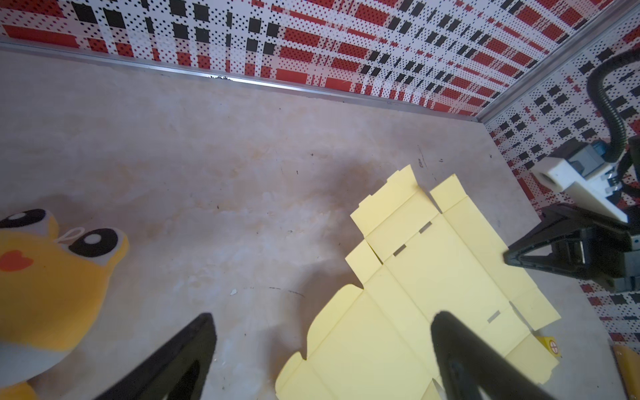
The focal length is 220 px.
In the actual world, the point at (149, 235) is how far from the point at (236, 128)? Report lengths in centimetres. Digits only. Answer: 18.5
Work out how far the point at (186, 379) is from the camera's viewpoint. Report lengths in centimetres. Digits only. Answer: 8.0
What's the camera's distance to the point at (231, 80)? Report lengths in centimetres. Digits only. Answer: 42.0
